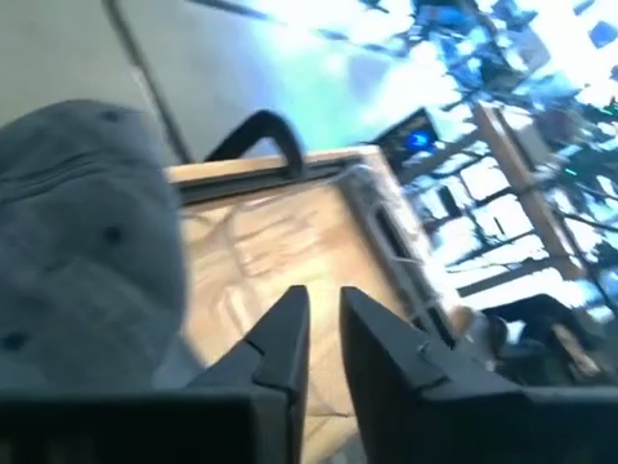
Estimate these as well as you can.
farther of point (359, 356) and point (591, 34): Point (591, 34)
point (265, 262)–point (435, 62) distance: 4.36 m
depth at point (430, 217): 2.71 m
